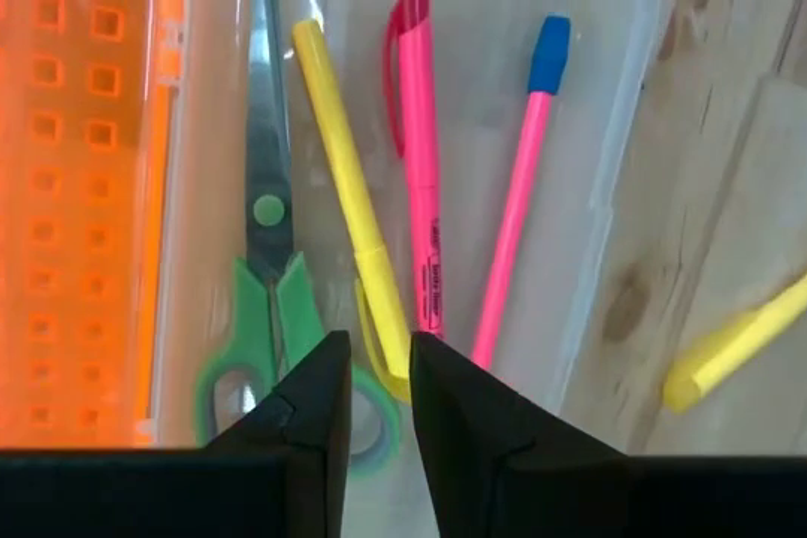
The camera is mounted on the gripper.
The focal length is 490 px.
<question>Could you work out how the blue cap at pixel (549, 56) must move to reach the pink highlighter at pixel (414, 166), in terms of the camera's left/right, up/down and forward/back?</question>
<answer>left 0.045 metres, down 0.037 metres and forward 0.001 metres</answer>
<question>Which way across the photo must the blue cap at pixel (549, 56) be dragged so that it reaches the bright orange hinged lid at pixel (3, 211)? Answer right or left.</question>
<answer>left</answer>
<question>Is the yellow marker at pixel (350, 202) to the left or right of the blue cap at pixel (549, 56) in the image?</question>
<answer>left</answer>
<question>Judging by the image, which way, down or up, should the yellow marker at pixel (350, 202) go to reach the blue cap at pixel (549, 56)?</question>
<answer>up</answer>
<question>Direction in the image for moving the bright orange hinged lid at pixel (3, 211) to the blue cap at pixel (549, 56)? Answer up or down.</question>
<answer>up</answer>
